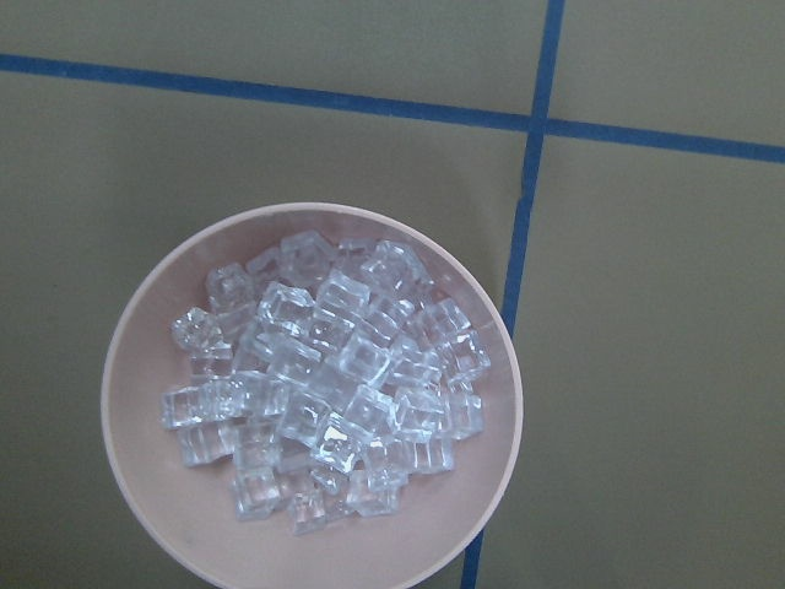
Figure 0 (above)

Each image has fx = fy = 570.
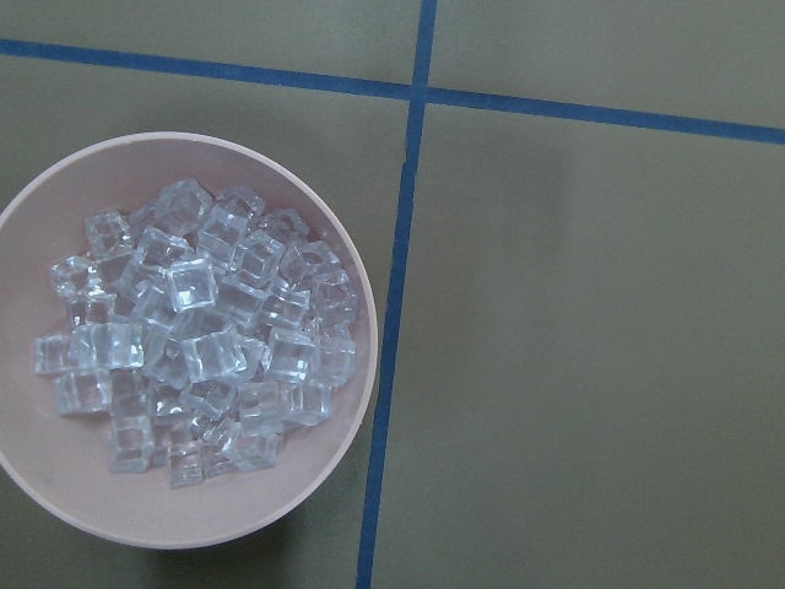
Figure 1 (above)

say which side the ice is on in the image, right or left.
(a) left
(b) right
(a)

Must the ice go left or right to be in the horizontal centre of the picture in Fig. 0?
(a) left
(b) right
(b)

